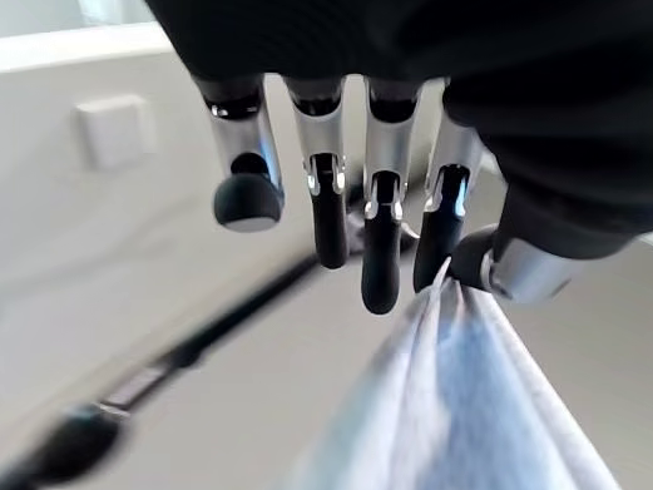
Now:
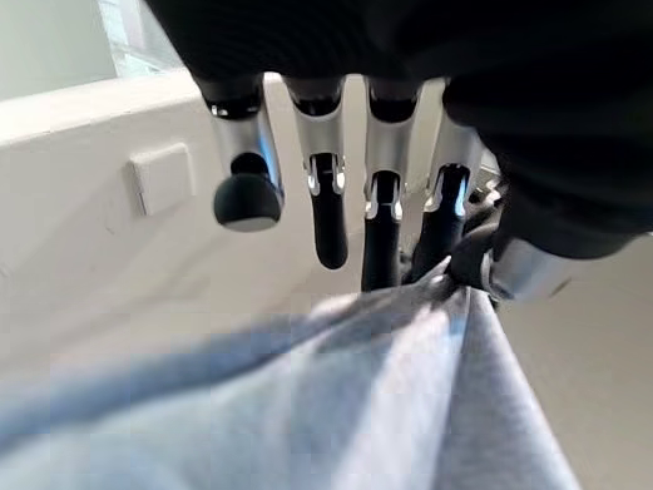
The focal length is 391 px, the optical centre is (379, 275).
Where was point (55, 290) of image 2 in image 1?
[4, 239]
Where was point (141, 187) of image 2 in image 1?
[91, 138]
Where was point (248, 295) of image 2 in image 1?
[211, 260]
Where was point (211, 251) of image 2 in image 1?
[169, 211]
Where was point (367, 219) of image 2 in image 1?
on the gripper
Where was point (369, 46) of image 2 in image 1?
on the gripper
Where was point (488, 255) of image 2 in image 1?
on the gripper
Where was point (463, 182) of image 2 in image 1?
on the gripper
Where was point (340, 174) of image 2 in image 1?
on the gripper
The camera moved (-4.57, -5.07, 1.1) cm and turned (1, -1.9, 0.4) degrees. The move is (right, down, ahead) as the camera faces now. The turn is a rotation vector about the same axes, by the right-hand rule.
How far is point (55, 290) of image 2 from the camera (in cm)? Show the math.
In image 1: (4, 239)
Lens distortion: small
Corrected for the turn = (4, 239) rotated by (-1, 1.9, -0.4) degrees = (28, 249)
Parallax in y = 249 - 290 = -41 px
Pixels from centre = 249 - 275 = -26 px
Depth = (focal length * move down - pixels from centre * move ahead) / parallax = (391 * (-5.07) - (-26) * 1.1) / (-41) = (-1982.37 - (-28.6)) / (-41) = -1953.77 / (-41) = 47.7 cm
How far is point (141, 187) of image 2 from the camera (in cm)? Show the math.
In image 1: (91, 138)
Lens distortion: small
Corrected for the turn = (91, 138) rotated by (-1, 1.9, -0.4) degrees = (111, 151)
Parallax in y = 151 - 187 = -36 px
Pixels from centre = 151 - 275 = -124 px
Depth = (focal length * move down - pixels from centre * move ahead) / parallax = (391 * (-5.07) - (-124) * 1.1) / (-36) = (-1982.37 - (-136.4)) / (-36) = -1845.97 / (-36) = 51.3 cm
